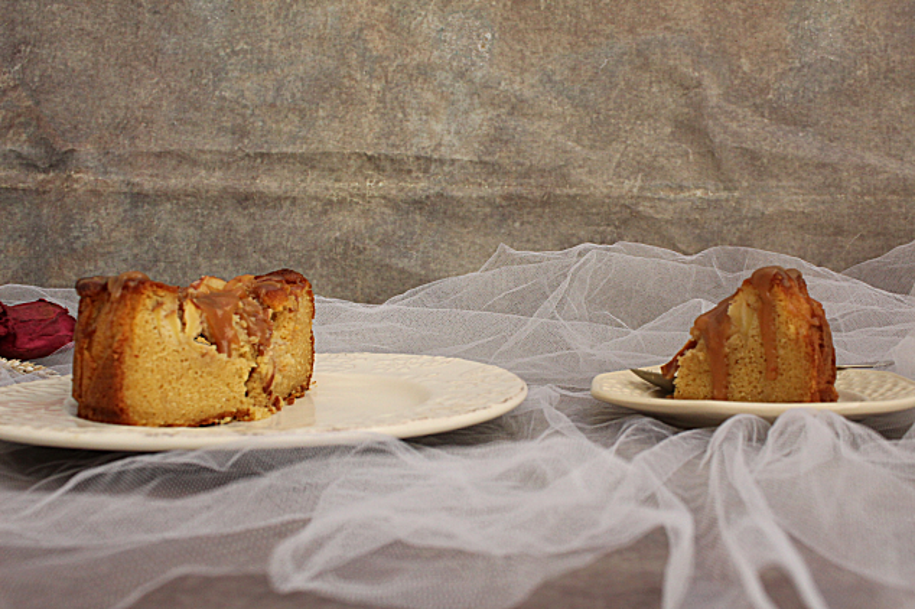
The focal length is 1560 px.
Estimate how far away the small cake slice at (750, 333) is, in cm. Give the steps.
Opposite edges: (660, 369), (837, 370)
Real size ≈ 8.7 cm
Size in pixels = sqrt((837 - 660)^2 + (370 - 369)^2) = 177 px
Depth = focal length * real size / size in pixels = 1560 * 8.7 / 177 = 76.7 cm
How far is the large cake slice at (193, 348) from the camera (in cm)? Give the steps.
Opposite edges: (73, 353), (314, 348)
Real size ≈ 11.6 cm
Size in pixels = sqrt((314 - 73)^2 + (353 - 348)^2) = 241 px
Depth = focal length * real size / size in pixels = 1560 * 11.6 / 241 = 75.1 cm
